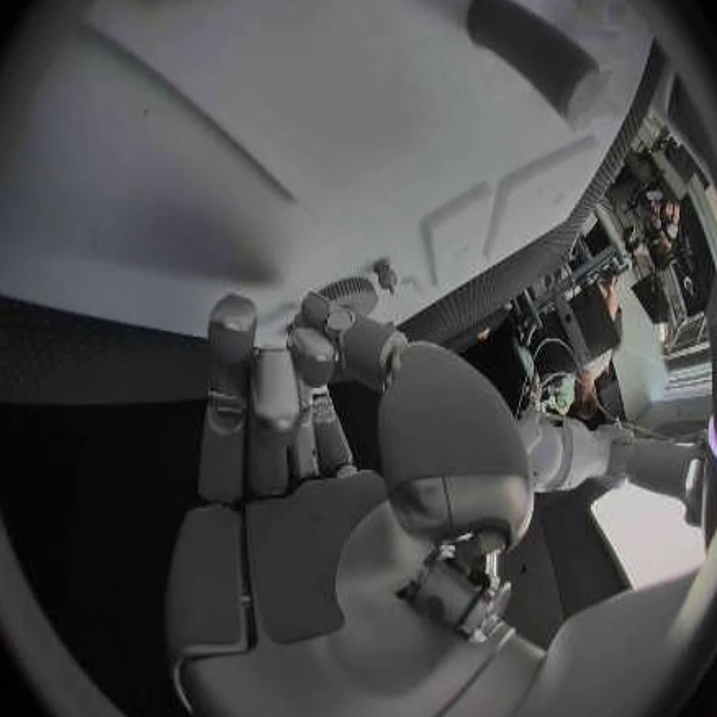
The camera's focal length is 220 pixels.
(1) What distance separates the spot located at column 298, row 118 from the camera, in cm? Round it. Number only.
Solution: 5
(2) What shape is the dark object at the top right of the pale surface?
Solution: It is a long, rounded shape like a cylinder.
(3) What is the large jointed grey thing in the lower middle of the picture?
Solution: A robot hand
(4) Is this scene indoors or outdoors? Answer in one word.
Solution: Indoors
